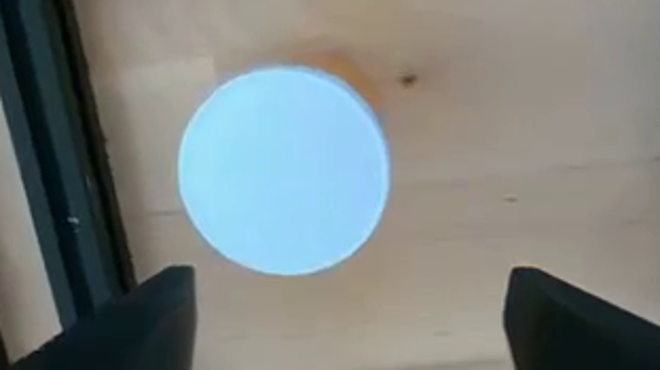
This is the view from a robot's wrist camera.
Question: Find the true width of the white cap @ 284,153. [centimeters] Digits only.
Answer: 4

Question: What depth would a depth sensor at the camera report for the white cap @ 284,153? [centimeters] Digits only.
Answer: 14

